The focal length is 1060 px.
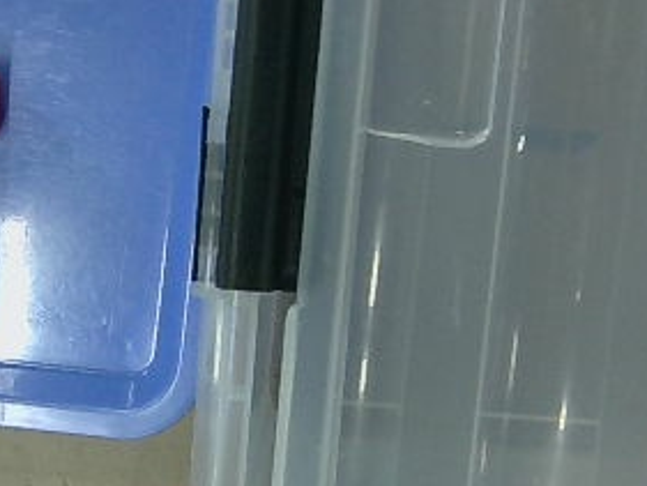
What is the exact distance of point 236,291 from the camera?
0.318 meters

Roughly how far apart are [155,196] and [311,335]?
0.185m

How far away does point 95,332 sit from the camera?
492 mm

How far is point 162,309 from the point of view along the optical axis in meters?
0.492

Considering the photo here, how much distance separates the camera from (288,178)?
32.0 cm

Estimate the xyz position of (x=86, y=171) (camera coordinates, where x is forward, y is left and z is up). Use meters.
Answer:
(0.487, 0.110, 0.033)

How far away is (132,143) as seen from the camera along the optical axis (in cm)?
48.7

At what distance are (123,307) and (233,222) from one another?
0.630 feet

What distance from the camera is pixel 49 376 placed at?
1.609 ft

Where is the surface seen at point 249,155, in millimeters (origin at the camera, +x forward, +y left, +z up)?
(316, 22, 26)

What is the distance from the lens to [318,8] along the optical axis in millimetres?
320

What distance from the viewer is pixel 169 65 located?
485 millimetres

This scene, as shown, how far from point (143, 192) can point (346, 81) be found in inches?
7.32

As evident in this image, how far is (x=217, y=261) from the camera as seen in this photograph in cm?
32.7

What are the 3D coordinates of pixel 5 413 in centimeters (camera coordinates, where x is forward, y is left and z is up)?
(46.9, 14.3, -7.7)
